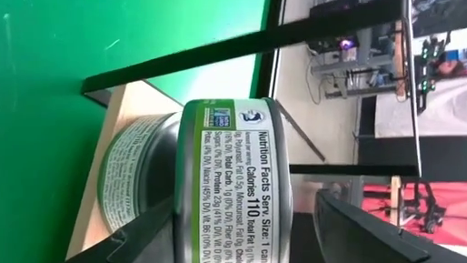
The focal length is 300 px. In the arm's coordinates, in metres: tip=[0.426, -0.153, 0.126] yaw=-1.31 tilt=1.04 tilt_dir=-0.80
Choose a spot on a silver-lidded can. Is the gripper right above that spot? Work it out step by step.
Silver-lidded can: at (233, 177)
Spot straight below the gripper: (69, 196)
Error right in the picture ≈ -0.018 m (measured parallel to the ground, though from here the point appears right of the landing spot)
Error up in the picture ≈ 0.011 m
Picture right, in the arm's axes = (cos(yaw), sin(yaw)) = (cos(-1.31), sin(-1.31)) = (0.258, -0.966)
Picture up, in the arm's axes = (-sin(yaw), cos(yaw)) = (0.966, 0.258)
Move = error right · picture right + error up · picture up = -0.018 · (0.258, -0.966) + 0.011 · (0.966, 0.258) = (0.006, 0.020) m
Target = tip + move = (0.426, -0.153) + (0.006, 0.020) = (0.432, -0.133) m
Length of the move = √(0.006² + 0.020²) = 0.021 m
Lined up (within 0.02 m)? 0.021 ≥ 0.02, so no
